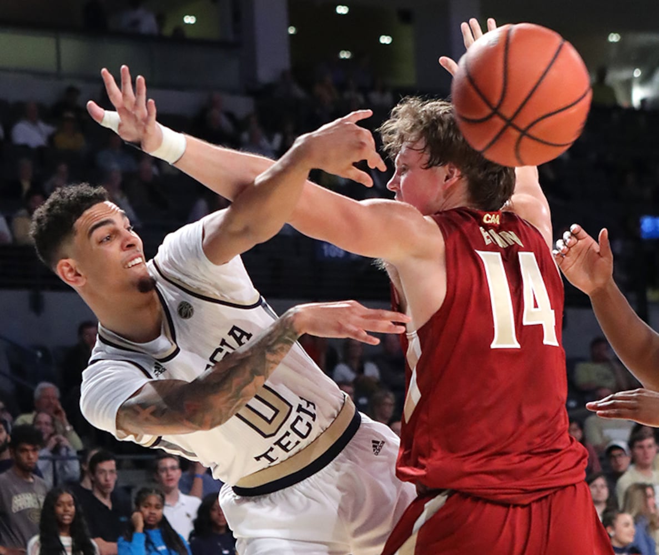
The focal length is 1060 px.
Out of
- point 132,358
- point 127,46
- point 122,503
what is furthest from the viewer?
point 127,46

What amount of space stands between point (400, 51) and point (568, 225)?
303 inches

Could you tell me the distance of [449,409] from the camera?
10.00ft

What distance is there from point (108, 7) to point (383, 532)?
13604 millimetres

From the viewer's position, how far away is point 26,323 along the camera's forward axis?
33.7 feet

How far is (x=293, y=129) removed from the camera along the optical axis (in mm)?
13102

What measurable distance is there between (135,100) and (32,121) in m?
8.92

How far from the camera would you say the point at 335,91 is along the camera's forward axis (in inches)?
568

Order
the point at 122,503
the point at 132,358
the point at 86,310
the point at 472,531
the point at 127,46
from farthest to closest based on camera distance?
the point at 127,46, the point at 86,310, the point at 122,503, the point at 132,358, the point at 472,531

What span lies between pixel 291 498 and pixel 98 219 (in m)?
1.22

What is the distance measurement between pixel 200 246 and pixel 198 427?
61 centimetres

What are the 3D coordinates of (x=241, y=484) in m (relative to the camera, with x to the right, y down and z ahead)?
(-0.31, 0.74, 3.79)

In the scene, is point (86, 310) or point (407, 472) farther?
point (86, 310)

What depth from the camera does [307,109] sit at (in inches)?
538

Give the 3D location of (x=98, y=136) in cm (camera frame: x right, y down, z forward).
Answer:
(-261, -159, 1198)

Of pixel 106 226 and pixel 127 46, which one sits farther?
pixel 127 46

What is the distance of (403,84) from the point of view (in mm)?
20766

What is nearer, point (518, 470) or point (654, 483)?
point (518, 470)

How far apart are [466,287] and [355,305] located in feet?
1.06

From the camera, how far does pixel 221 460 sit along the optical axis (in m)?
3.75

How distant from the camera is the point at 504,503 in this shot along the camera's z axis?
10.0 feet

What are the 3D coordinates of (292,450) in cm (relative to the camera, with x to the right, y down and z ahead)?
(-13, 61, 373)

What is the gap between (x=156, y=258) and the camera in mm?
3818
